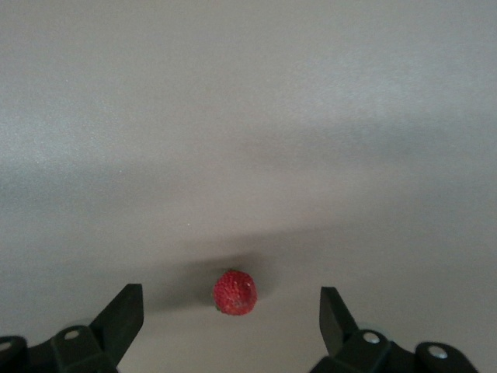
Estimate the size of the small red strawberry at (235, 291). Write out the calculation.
Actual size: about 3.0 cm
Edge pixels: (235, 270), (235, 315)
Size in the image = 315 - 270 = 45 px
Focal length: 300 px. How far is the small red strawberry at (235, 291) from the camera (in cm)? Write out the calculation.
Distance = focal length * actual size / size in the image = 300 * 3.0 / 45 = 20.0 cm
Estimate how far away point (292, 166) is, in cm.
21.3
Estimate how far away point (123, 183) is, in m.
0.20
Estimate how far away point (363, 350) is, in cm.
9.8
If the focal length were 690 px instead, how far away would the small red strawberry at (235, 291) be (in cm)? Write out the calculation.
Distance = focal length * actual size / size in the image = 690 * 3.0 / 45 = 46.0 cm
